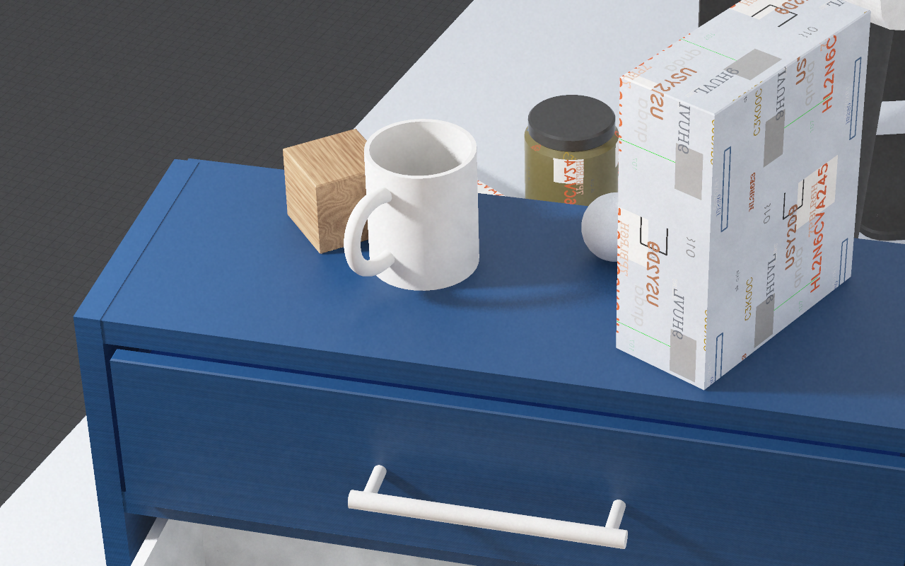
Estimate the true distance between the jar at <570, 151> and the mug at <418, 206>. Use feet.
about 2.7 ft
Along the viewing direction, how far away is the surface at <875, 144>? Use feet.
about 8.2 ft
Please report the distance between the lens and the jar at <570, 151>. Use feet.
about 7.7 ft
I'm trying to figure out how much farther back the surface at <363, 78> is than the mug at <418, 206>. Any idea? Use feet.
about 8.1 ft
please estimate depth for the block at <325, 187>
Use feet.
about 5.3 ft
